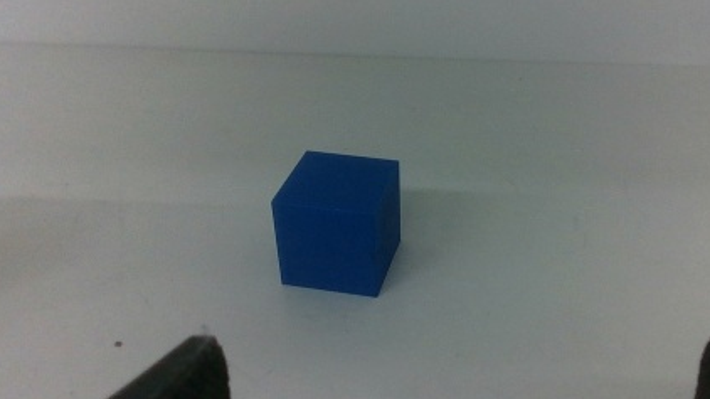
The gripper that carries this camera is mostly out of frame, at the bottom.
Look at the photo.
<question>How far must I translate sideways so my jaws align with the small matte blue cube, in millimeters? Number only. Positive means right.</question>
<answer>-49</answer>
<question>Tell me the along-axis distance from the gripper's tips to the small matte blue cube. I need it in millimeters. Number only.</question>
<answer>229</answer>
